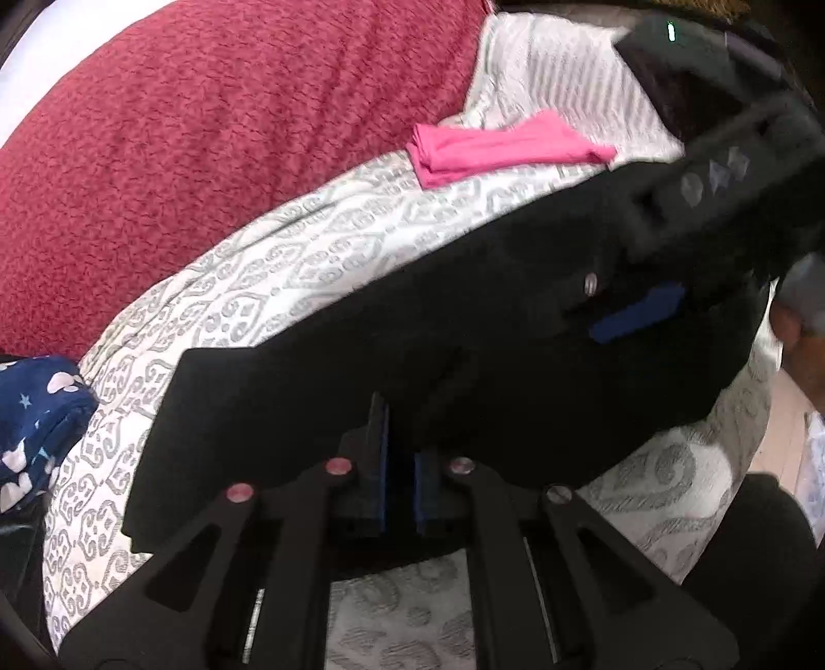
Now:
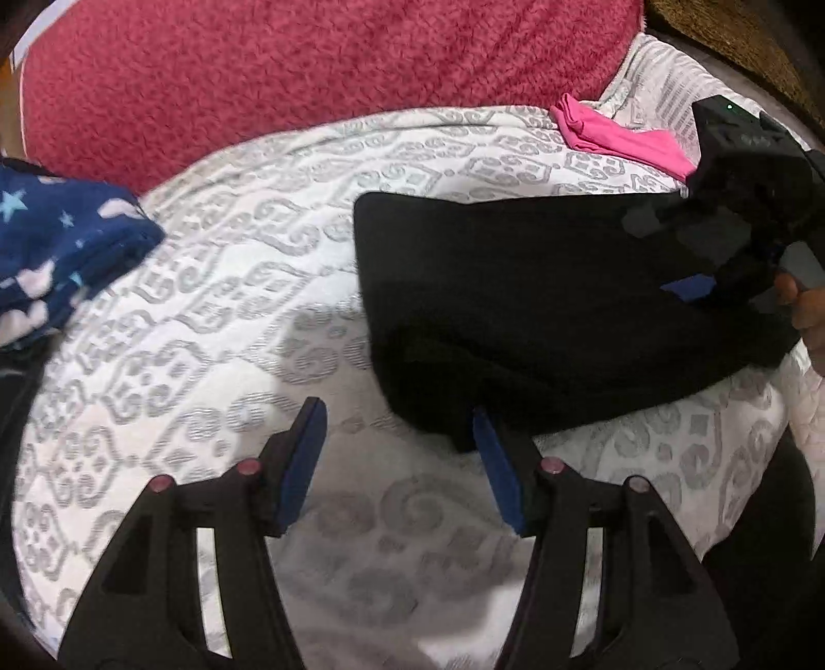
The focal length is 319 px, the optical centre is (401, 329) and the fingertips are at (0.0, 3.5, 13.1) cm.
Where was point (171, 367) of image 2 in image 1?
[105, 521]
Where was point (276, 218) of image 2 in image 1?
[157, 380]
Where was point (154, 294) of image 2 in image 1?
[94, 460]
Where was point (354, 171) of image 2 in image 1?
[202, 318]
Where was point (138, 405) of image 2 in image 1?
[95, 548]
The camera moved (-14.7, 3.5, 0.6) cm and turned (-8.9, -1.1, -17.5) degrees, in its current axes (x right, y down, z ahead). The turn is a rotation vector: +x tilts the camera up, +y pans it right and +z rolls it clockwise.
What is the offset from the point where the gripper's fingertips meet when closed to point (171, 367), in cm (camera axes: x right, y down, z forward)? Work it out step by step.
Match in image 1: (105, 521)
Lens distortion: too large to triangulate
Estimated depth ≈ 16.7 cm
Right of the camera ≈ -15.0 cm
Down from the camera ≈ 2.5 cm
Offset = (right, down, depth) − fingertips = (-15.0, 2.5, 16.7) − (0.0, 3.5, 13.1) = (-15.0, -1.0, 3.6) cm
Between the fingers? no
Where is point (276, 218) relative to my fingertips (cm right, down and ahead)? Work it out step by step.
Match in image 1: (157, 380)
Lens distortion: too large to triangulate
Estimated depth ≈ 25.4 cm
Right of the camera ≈ -11.1 cm
Down from the camera ≈ -9.8 cm
Offset = (right, down, depth) − fingertips = (-11.1, -9.8, 25.4) − (0.0, 3.5, 13.1) = (-11.1, -13.3, 12.3) cm
Between the fingers? no
